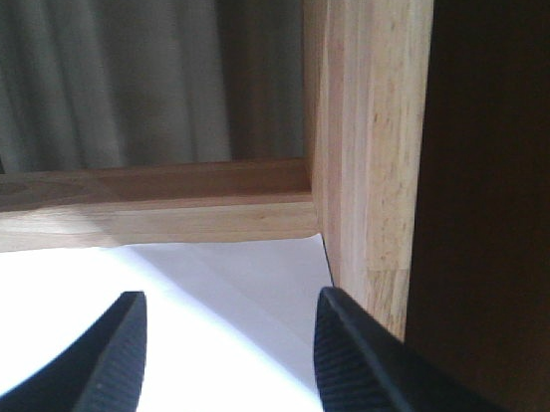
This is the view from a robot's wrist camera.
1. To shove the back rail near 113,208 toward the middle of the image, which side of it do you press on, left or right?
(A) left (B) right
(A)
2. The back rail near 113,208 should sit in the middle of the final image. Adding canvas is not allowed, only trimming: which side, right or left?
(A) right (B) left
(A)
